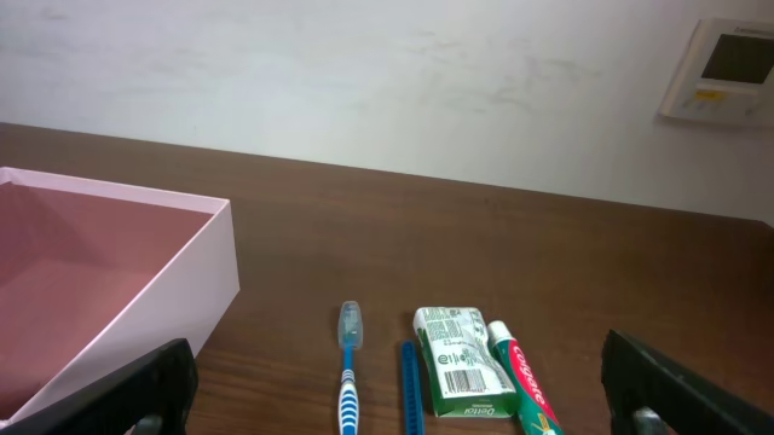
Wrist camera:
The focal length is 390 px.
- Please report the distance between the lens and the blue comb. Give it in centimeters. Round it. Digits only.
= 29
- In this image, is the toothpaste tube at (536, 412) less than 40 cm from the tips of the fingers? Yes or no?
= yes
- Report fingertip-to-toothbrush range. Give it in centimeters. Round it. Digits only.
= 22
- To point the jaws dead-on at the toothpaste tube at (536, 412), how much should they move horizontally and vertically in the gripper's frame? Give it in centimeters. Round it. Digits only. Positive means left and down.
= (-10, +15)
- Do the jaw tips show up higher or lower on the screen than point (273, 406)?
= higher
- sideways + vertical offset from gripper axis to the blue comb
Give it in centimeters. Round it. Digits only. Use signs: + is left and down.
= (-2, +15)
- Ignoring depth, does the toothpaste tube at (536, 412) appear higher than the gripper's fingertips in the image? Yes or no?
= no
